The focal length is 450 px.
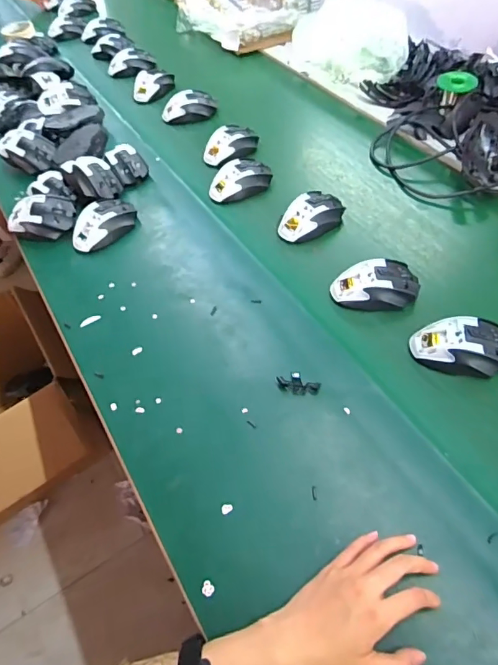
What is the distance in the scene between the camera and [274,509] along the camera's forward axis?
0.47 m

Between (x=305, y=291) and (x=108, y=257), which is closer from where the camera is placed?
(x=305, y=291)

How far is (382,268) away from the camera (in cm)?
61.8

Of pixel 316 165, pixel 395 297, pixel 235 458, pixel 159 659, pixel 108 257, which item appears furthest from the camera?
pixel 316 165

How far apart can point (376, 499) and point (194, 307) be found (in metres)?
0.34

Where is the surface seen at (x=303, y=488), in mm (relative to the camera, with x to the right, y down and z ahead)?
(58, 165, 480)

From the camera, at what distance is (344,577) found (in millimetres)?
402

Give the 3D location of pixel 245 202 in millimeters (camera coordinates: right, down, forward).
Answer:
(-6, -228, 798)

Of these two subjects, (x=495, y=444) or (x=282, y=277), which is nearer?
(x=495, y=444)

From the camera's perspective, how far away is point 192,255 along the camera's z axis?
2.355 ft

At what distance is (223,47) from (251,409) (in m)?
1.01

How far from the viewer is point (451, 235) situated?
70.1cm

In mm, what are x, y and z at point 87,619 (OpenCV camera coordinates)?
(-388, 690, 1089)

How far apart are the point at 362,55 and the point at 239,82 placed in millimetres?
283

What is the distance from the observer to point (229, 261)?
2.287 feet

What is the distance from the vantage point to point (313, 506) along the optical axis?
1.548ft

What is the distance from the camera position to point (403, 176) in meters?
0.80

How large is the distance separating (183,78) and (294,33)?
283 mm

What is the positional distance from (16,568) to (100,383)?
884 millimetres

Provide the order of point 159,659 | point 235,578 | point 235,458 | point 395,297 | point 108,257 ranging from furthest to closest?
point 108,257 → point 395,297 → point 235,458 → point 235,578 → point 159,659

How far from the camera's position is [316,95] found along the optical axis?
1.00 metres

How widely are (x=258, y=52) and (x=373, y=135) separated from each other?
46.1 centimetres

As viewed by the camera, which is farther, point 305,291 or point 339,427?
point 305,291
